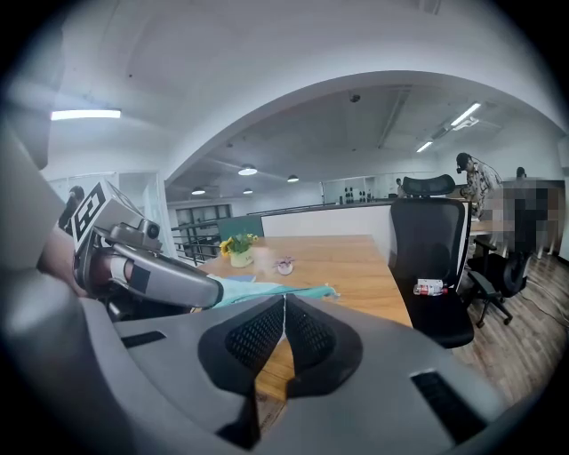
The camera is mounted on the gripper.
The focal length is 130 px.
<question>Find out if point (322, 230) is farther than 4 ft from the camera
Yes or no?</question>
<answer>no</answer>
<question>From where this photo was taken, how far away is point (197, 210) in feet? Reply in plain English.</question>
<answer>The distance between the camera and point (197, 210) comes out to 16.1 ft.</answer>
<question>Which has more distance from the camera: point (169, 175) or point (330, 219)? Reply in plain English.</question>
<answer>In terms of distance to the camera, between point (330, 219) and point (169, 175) the larger belongs to point (169, 175).</answer>
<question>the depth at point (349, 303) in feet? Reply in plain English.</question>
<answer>In this image, the depth of point (349, 303) is roughly 1.1 ft.</answer>
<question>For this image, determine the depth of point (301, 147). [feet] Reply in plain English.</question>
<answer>From the viewpoint of this photo, point (301, 147) is 13.4 ft away.</answer>
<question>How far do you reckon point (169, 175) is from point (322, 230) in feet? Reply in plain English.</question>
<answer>The segment joining point (169, 175) and point (322, 230) has a length of 10.6 ft.</answer>
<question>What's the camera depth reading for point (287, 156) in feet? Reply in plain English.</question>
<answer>From the lens, point (287, 156) is about 15.1 ft away.</answer>
